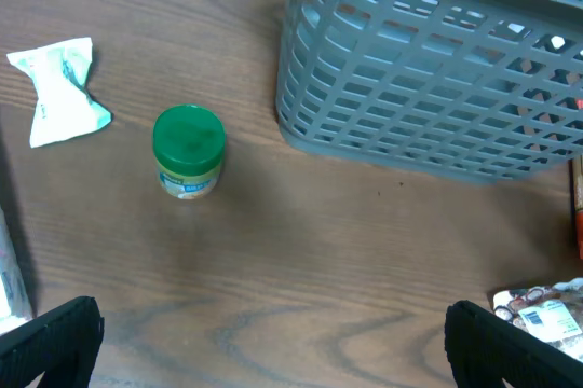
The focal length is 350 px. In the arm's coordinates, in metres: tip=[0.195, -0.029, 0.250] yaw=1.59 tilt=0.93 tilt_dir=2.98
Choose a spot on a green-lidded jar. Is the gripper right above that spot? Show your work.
Green-lidded jar: at (189, 136)
Going straight down, the gripper lands at: (204, 349)
Gap right in the picture ≈ -0.037 m
Gap up in the picture ≈ 0.176 m
Picture right, in the arm's axes = (cos(yaw), sin(yaw)) = (cos(1.59), sin(1.59)) = (-0.019, 1.000)
Picture up, in the arm's axes = (-sin(yaw), cos(yaw)) = (-1.000, -0.019)
Move = gap right × picture right + gap up × picture up = -0.037 × (-0.019, 1.000) + 0.176 × (-1.000, -0.019) = (-0.175, -0.040) m
New position = tip + move = (0.195, -0.029) + (-0.175, -0.040) = (0.020, -0.069) m
Distance to move = √((-0.175)² + (-0.040)²) = 0.180 m
Lined up (within 0.02 m)? 0.180 ≥ 0.02, so no
